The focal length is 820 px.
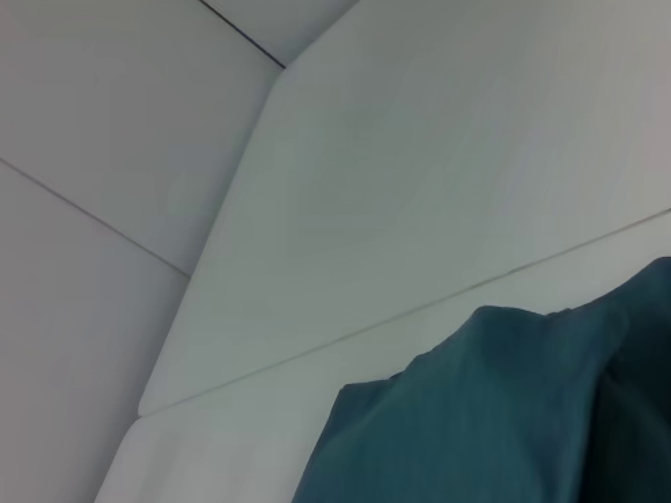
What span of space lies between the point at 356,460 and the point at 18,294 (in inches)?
23.89

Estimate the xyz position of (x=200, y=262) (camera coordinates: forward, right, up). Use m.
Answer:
(1.094, -0.181, -0.015)

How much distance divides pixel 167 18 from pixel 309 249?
0.52 metres

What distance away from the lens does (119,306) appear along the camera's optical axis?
1.03 meters

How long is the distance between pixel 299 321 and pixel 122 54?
0.55 metres

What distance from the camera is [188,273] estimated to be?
109.9 centimetres

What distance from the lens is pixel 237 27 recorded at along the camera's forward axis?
122.6 cm

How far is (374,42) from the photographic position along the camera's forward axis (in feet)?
3.33

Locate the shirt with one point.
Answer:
(502,456)

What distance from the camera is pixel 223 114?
1.19 metres

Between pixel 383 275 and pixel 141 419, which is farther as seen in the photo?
pixel 141 419

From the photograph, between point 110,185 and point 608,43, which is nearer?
point 608,43

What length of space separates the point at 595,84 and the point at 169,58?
2.374 feet

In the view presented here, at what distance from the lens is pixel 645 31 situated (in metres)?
0.56

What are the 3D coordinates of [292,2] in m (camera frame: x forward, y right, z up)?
(1.179, -0.061, 0.353)

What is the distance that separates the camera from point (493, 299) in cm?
52.4

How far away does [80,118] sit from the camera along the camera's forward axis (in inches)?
41.17
